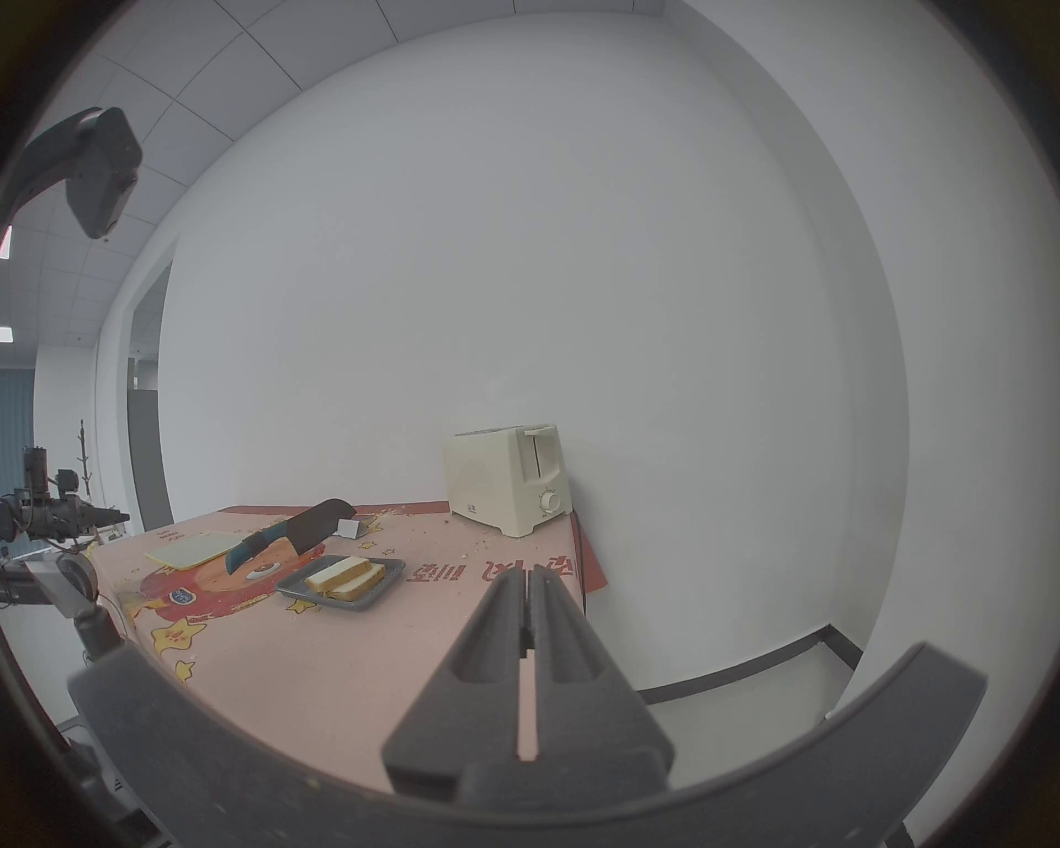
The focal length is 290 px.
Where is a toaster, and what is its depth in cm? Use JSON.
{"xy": [505, 475], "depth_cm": 42.7}
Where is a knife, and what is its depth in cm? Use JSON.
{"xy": [307, 528], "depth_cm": 41.1}
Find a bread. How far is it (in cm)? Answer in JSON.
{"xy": [340, 572], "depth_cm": 28.0}
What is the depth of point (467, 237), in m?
0.68
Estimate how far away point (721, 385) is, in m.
0.60
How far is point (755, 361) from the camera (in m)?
0.59
